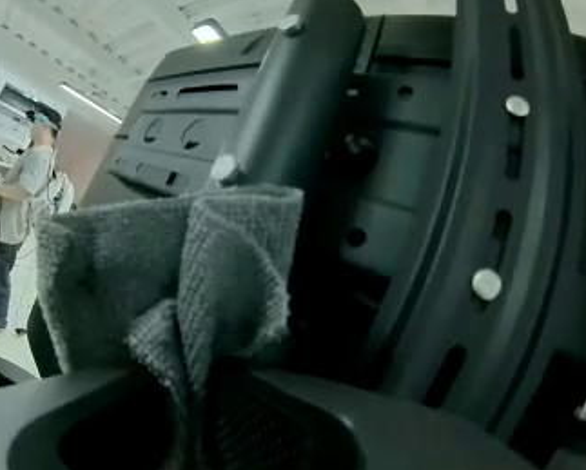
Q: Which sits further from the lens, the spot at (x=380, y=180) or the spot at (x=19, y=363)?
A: The spot at (x=19, y=363) is farther.
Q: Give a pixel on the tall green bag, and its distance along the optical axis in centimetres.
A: I can't answer that: there isn't a tall green bag in the photo.
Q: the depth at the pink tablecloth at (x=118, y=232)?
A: There isn't a pink tablecloth in this view.
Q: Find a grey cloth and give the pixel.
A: (x=175, y=278)
